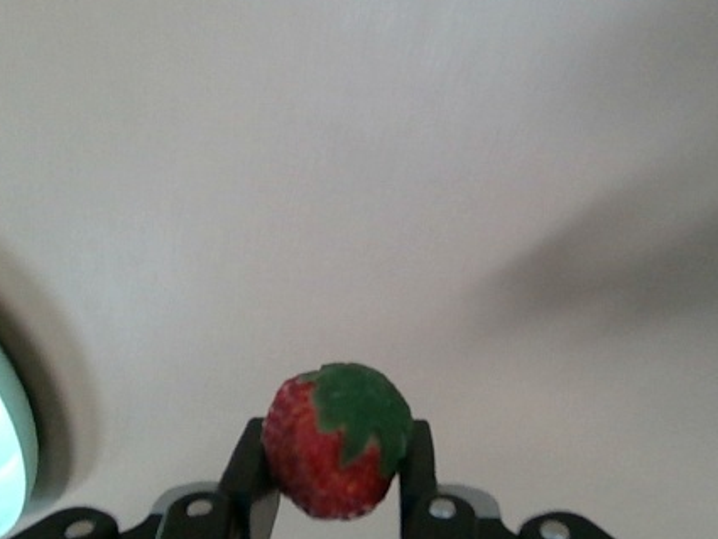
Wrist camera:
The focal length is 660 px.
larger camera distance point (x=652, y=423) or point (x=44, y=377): Point (x=44, y=377)
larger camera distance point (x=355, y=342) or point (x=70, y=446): Point (x=70, y=446)
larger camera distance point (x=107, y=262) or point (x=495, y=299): Point (x=107, y=262)
